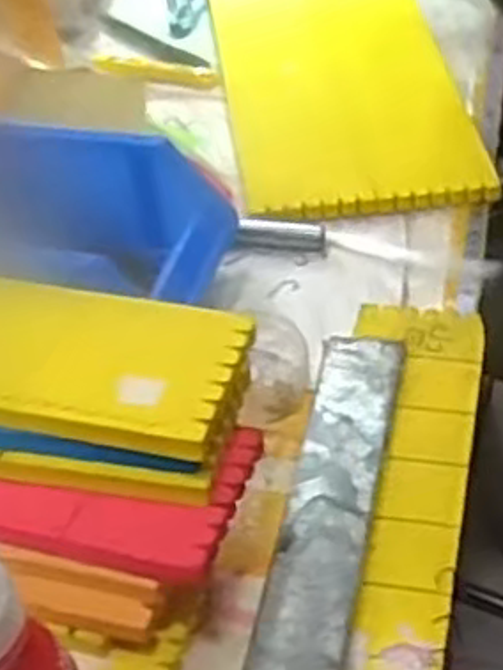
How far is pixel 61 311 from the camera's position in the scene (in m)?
0.469

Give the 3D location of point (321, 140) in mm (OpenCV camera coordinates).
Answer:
(48, -130, 726)

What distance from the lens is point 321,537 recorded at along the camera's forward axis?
465 mm

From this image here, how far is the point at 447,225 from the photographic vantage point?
660 millimetres

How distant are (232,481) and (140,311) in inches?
3.43

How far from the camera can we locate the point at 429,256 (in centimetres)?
64.2

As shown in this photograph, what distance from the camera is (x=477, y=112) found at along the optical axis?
0.758 metres

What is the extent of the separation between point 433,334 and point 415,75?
284mm

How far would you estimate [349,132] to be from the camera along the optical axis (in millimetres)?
730

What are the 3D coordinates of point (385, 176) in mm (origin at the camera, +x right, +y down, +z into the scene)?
(87, -101, 688)

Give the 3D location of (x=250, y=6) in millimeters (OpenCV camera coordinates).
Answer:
(0, -263, 874)

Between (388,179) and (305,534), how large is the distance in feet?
0.968

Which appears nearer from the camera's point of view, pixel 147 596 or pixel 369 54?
pixel 147 596

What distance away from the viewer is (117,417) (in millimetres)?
422

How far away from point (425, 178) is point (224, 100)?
0.199 metres

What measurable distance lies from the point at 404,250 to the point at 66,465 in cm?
29.0

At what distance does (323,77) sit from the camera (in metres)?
0.783

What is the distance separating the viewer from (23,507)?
0.435 metres

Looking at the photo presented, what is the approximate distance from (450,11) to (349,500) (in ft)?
1.856

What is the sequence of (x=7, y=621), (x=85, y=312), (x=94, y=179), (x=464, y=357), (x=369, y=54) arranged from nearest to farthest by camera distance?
(x=7, y=621), (x=85, y=312), (x=464, y=357), (x=94, y=179), (x=369, y=54)

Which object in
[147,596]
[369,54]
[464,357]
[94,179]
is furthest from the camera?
[369,54]

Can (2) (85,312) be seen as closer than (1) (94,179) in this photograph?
Yes

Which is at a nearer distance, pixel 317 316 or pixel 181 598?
pixel 181 598
